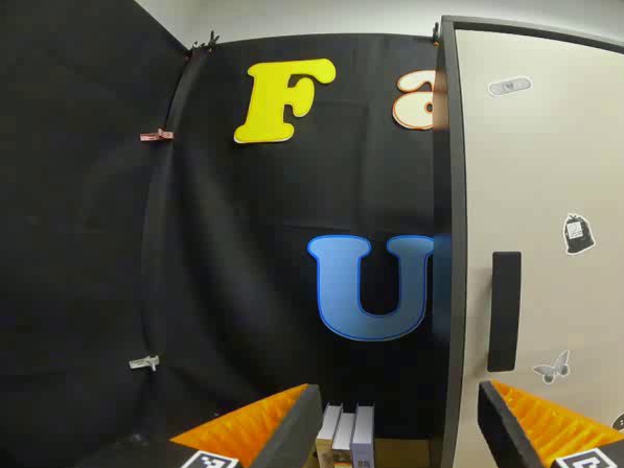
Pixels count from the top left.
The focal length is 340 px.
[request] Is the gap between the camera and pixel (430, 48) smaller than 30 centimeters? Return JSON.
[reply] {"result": false}
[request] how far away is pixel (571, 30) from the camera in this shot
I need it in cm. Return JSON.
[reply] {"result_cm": 29.6}
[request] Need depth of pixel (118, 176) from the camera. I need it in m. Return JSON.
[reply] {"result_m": 0.762}
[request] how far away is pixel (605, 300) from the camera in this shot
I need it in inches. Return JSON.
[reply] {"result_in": 9.9}
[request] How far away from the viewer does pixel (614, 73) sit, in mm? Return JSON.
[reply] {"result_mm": 253}
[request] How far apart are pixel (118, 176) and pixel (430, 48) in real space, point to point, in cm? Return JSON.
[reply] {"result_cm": 96.0}
